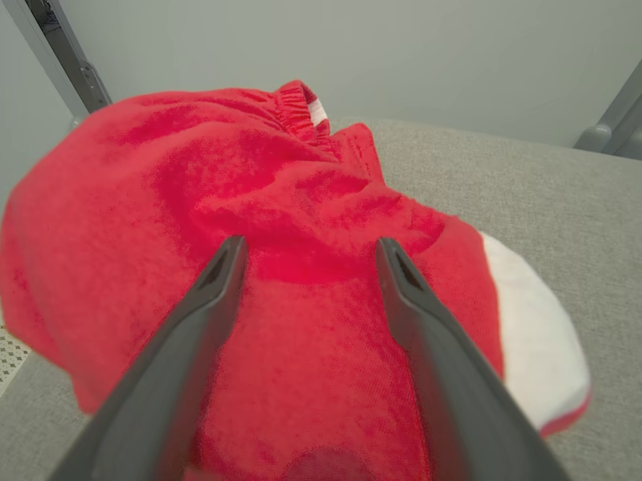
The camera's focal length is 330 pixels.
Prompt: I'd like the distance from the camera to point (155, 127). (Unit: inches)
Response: 5.3

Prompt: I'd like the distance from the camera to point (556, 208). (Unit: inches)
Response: 8.9

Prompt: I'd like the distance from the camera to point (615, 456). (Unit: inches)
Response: 5.4

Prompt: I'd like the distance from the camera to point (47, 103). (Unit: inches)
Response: 16.7

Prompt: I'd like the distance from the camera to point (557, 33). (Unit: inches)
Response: 16.3

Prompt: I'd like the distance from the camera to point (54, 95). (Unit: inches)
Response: 16.9

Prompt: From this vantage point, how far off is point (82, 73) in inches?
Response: 24.7

